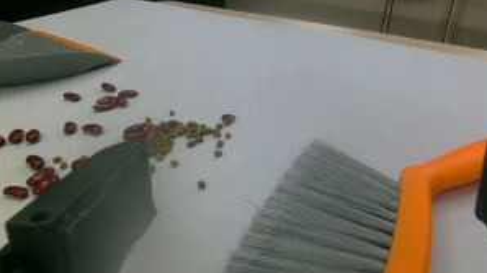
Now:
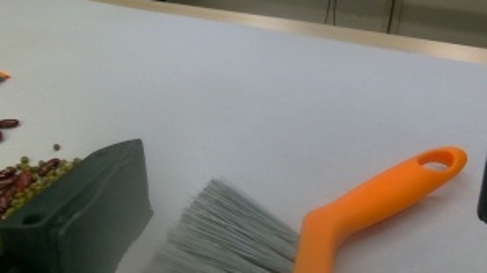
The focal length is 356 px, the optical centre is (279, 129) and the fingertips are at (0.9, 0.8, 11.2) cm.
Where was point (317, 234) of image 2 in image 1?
[415, 185]
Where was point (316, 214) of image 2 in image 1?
[412, 169]
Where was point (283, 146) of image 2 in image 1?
[367, 123]
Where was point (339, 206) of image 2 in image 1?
[432, 166]
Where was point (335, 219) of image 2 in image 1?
[430, 175]
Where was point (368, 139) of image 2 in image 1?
[445, 122]
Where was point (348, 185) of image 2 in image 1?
[432, 156]
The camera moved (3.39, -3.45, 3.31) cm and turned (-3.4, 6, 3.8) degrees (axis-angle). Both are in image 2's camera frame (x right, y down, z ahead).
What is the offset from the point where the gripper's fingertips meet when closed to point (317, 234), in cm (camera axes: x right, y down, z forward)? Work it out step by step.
Match in image 1: (415, 185)
Lens distortion: small
Without the rotation = (415, 185) rotated by (3.4, -6, -3.8) degrees = (376, 154)
Disparity in y = 154 - 234 = -80 px
Pixels from centre = 154 - 129 = 25 px
Depth = (focal length × move down - pixels from centre × move ahead) / disparity = (356 × (-3.45) - 25 × 3.31) / (-80) = (-1228.2 - 82.75) / (-80) = -1310.95 / (-80) = 16.4 cm
Right of the camera = (x - centre x) × depth / focal length = (317 - 279) × 16.4 / 356 = 1.8 cm
Down from the camera = (y - centre y) × depth / focal length = (234 - 129) × 16.4 / 356 = 4.8 cm
From the fingertips = (right, down, depth) - fingertips = (1.8, 4.8, 16.4) - (0.9, 0.8, 11.2) = (0.9, 4.0, 5.2) cm
Would closing now pinch that exact spot? no
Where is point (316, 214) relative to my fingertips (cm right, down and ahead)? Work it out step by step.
Match in image 1: (412, 169)
Lens distortion: small
Without the rotation = (412, 169) rotated by (3.4, -6, -3.8) degrees = (372, 139)
Disparity in y = 139 - 214 = -75 px
Pixels from centre = 139 - 129 = 10 px
Depth = (focal length × move down - pixels from centre × move ahead) / disparity = (356 × (-3.45) - 10 × 3.31) / (-75) = (-1228.2 - 33.1) / (-75) = -1261.3 / (-75) = 16.8 cm
Right of the camera = (x - centre x) × depth / focal length = (316 - 279) × 16.8 / 356 = 1.7 cm
Down from the camera = (y - centre y) × depth / focal length = (214 - 129) × 16.8 / 356 = 4.0 cm
From the fingertips = (right, down, depth) - fingertips = (1.7, 4.0, 16.8) - (0.9, 0.8, 11.2) = (0.8, 3.2, 5.6) cm
Would closing now pinch that exact spot? no
